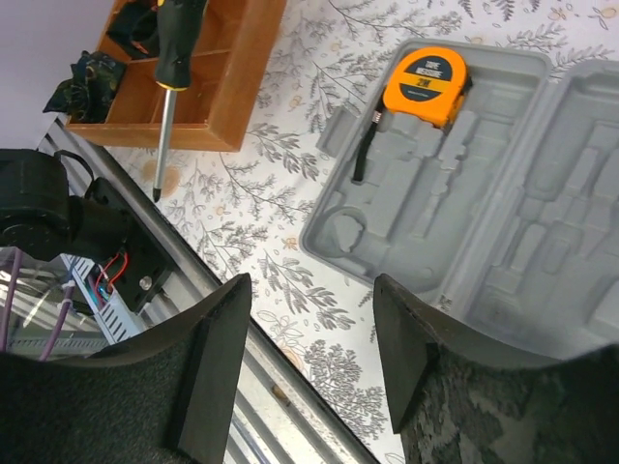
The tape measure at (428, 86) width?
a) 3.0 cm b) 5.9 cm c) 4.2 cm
b
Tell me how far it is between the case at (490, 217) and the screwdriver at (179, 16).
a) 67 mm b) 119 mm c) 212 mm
c
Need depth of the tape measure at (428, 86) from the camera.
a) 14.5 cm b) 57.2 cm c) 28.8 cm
c
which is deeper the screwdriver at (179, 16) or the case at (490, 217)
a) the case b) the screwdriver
a
